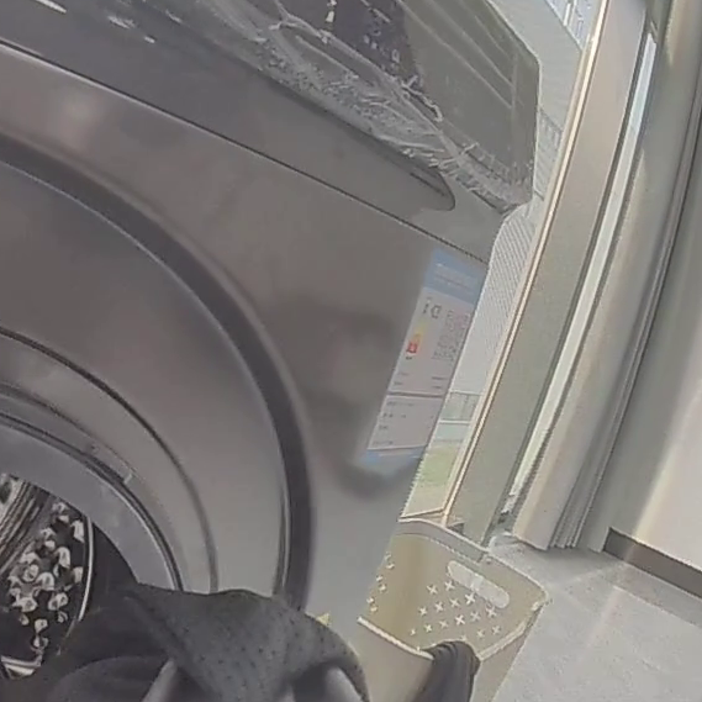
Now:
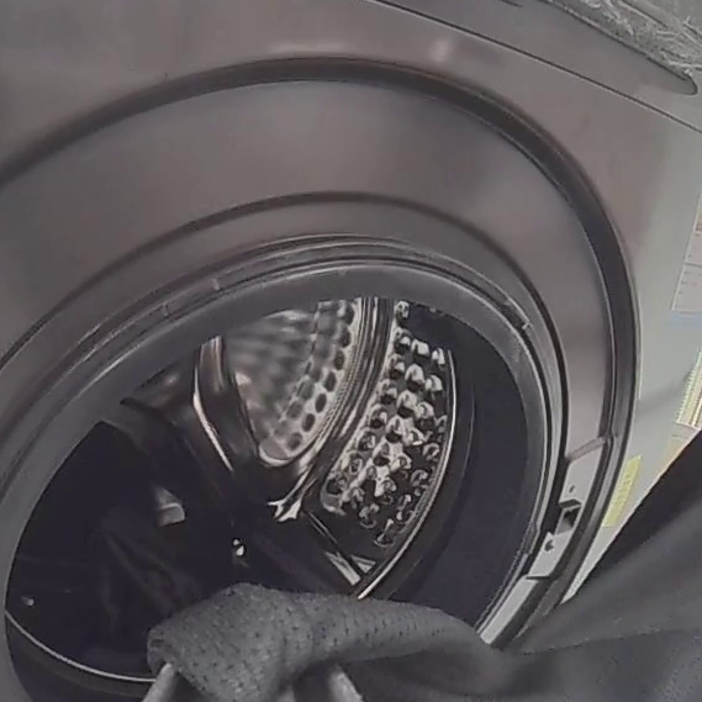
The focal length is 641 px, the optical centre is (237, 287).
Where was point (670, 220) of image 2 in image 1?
[368, 337]
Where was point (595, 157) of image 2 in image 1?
[244, 252]
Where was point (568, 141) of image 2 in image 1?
[196, 227]
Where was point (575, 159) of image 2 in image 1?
[209, 254]
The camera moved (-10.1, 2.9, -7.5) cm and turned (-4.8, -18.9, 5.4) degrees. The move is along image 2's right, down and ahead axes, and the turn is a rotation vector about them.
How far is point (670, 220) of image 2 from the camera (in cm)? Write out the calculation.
Same point in image 1: (368, 337)
Lens distortion: too large to triangulate
Estimated depth ≈ 32.3 cm
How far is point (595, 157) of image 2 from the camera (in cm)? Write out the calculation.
Same point in image 1: (244, 252)
Lens distortion: too large to triangulate
Estimated depth ≈ 28.1 cm
